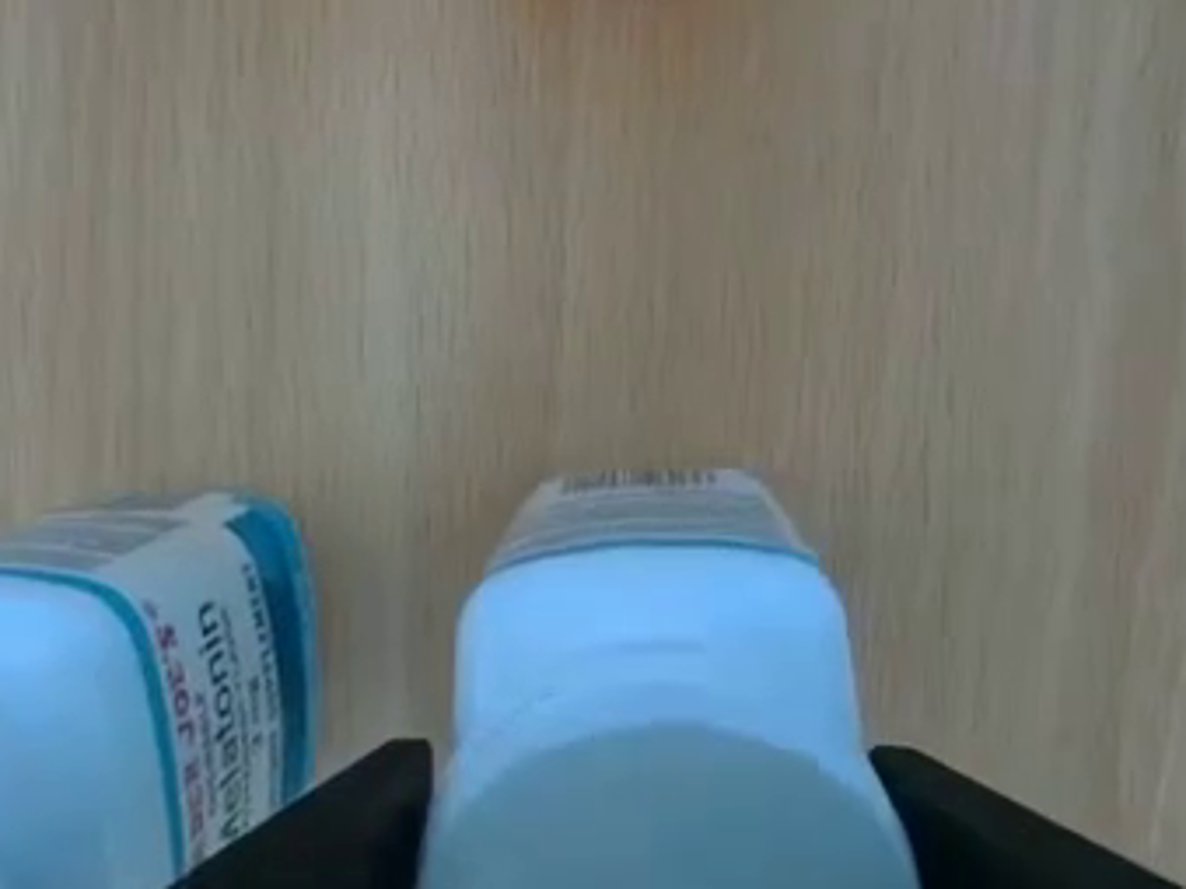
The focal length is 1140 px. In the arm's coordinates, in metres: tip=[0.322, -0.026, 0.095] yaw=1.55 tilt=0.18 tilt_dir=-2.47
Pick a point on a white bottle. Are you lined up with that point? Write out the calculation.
White bottle: at (662, 771)
Spot straight below the gripper: (653, 803)
Gap right in the image ≈ 0.001 m
Gap up in the image ≈ 0.013 m
Image right, in the arm's axes = (cos(yaw), sin(yaw)) = (cos(1.55), sin(1.55)) = (0.021, 1.000)
Image up, in the arm's axes = (-sin(yaw), cos(yaw)) = (-1.000, 0.021)
Move = gap right × image right + gap up × image up = 0.001 × (0.021, 1.000) + 0.013 × (-1.000, 0.021) = (-0.013, 0.001) m
New position = tip + move = (0.322, -0.026) + (-0.013, 0.001) = (0.309, -0.025) m
Length of the move = √((-0.013)² + 0.001²) = 0.013 m
Lined up (within 0.02 m)? 0.013 < 0.02, so yes
